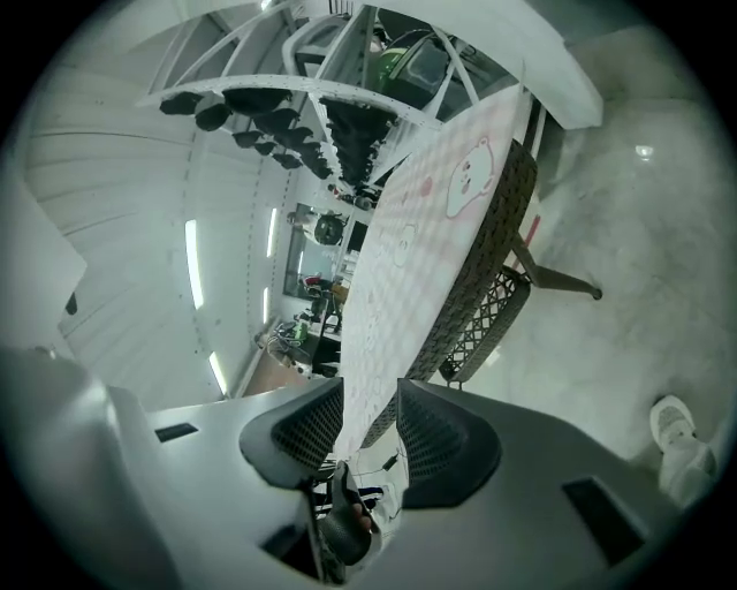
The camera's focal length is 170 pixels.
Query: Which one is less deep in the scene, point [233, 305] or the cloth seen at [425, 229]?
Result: The cloth seen at [425, 229]
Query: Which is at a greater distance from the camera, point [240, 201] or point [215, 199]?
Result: Point [240, 201]
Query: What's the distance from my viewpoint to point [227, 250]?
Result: 2.72 metres
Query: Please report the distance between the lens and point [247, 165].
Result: 2.33 metres
